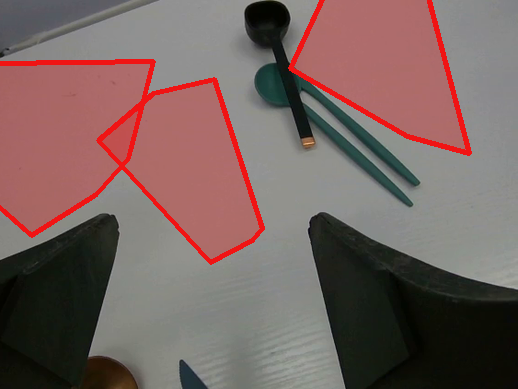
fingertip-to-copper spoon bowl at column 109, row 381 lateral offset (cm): left by 6.6
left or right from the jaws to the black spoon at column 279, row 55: right
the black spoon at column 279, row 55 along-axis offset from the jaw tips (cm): 22.1
